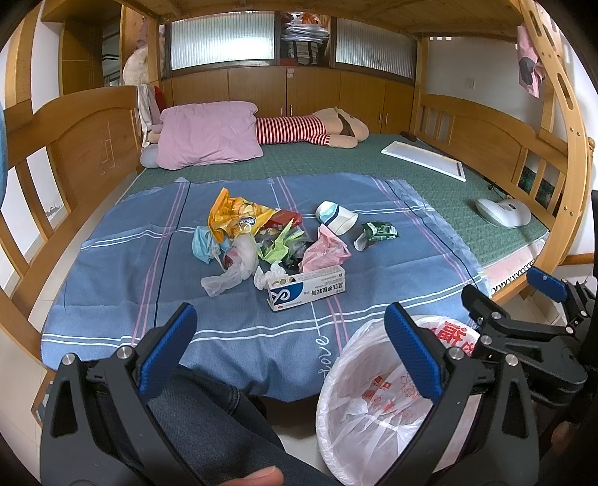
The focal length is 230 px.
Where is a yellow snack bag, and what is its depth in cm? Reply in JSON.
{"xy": [233, 217], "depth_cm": 45.5}
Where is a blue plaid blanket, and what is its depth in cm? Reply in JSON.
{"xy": [135, 268], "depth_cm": 43.0}
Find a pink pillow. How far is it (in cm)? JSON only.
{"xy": [204, 134], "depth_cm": 93.5}
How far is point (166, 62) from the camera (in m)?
1.039
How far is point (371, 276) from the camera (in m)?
0.434
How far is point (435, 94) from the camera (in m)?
1.204
